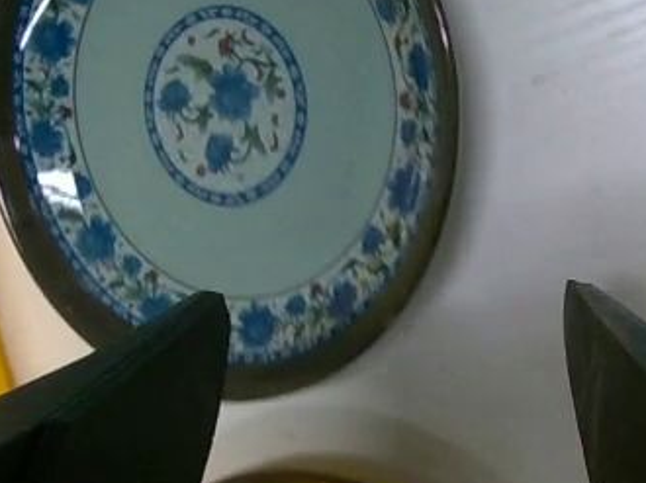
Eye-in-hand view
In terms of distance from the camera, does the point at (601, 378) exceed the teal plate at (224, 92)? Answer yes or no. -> No.
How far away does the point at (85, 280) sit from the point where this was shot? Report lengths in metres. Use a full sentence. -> The z-distance from the camera to the point at (85, 280) is 0.238 metres.
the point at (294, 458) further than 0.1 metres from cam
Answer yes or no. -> Yes.
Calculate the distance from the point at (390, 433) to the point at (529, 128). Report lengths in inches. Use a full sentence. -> Measured in 3D, the distance from the point at (390, 433) to the point at (529, 128) is 3.5 inches.
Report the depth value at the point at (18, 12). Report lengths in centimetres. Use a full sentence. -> The camera sees the point at (18, 12) at a depth of 23.0 centimetres.
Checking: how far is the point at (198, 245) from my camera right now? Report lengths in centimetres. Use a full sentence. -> The point at (198, 245) is at a depth of 22.7 centimetres.
